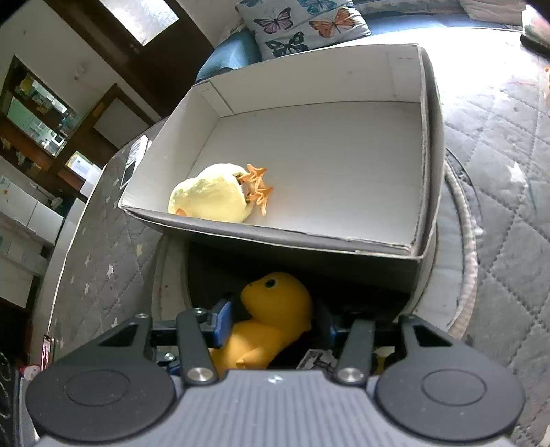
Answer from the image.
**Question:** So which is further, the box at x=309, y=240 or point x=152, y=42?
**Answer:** point x=152, y=42

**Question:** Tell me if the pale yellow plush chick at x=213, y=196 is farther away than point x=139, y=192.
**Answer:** no

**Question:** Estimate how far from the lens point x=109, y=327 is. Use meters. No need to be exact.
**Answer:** about 0.27 meters

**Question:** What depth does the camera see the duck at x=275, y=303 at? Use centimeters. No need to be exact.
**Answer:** about 13 centimeters

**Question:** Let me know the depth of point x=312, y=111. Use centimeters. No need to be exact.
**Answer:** about 25 centimeters

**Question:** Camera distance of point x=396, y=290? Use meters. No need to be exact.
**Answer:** about 0.15 meters

